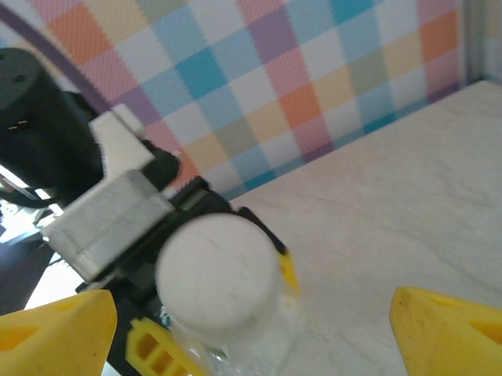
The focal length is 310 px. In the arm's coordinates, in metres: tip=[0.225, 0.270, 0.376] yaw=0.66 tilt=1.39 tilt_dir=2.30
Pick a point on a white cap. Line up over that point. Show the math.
White cap: pixel (220, 270)
Going straight down, the gripper lands at: (257, 312)
Gap right in the image: about -0.010 m
Gap up in the image: about 0.014 m
Image right, in the arm's axes = (cos(yaw), sin(yaw)) = (cos(0.66), sin(0.66)) = (0.790, 0.613)
Image up, in the arm's axes = (-sin(yaw), cos(yaw)) = (-0.613, 0.790)
Move = gap right * image right + gap up * image up = -0.010 * (0.790, 0.613) + 0.014 * (-0.613, 0.790) = (-0.016, 0.005) m
Target = tip + move = (0.225, 0.270) + (-0.016, 0.005) = (0.209, 0.275) m
Length of the move = sqrt((-0.016)^2 + 0.005^2) = 0.017 m
Already lined up (within 0.02 m)? 0.017 < 0.02, so yes
